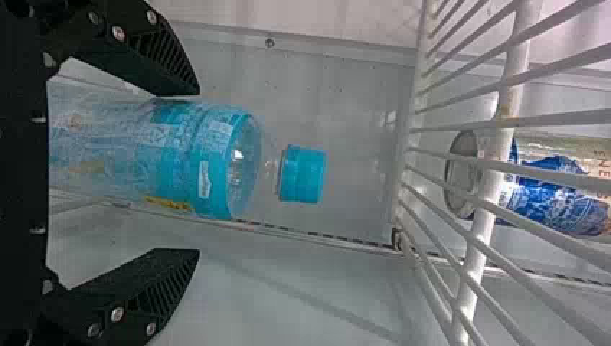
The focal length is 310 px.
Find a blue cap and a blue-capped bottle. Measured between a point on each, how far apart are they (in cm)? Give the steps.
Blue cap: at (304, 162), depth ~ 16.2 cm
Blue-capped bottle: at (183, 154), depth ~ 14.7 cm
Gap across the image ~ 5.7 cm
Depth gap = 16.2 - 14.7 = 1.5 cm
Straight-line distance = sqrt(gap across the image**2 + depth gap**2) = sqrt(5.7**2 + 1.5**2) = 5.9 cm
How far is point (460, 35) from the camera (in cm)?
28.0
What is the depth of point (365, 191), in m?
0.317
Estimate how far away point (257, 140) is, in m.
0.166
